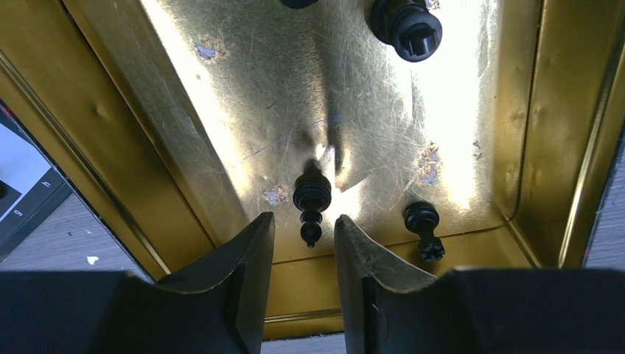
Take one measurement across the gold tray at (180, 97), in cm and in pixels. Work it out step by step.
True span ≈ 17.0 cm
Edge pixels: (62, 168), (609, 168)
Apparent span = 609 − 62 = 547 px
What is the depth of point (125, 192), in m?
0.127
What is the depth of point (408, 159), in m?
0.151
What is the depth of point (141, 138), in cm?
14.6
